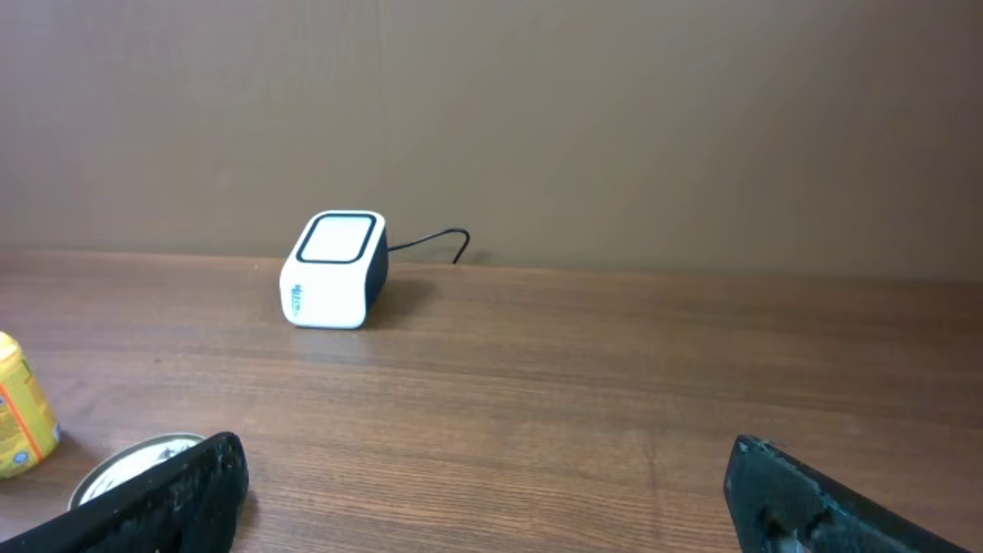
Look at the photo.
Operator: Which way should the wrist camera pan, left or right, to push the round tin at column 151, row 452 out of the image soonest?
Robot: Right.
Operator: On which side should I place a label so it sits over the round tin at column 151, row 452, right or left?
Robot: Left.
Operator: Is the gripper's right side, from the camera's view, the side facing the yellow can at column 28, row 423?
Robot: No.
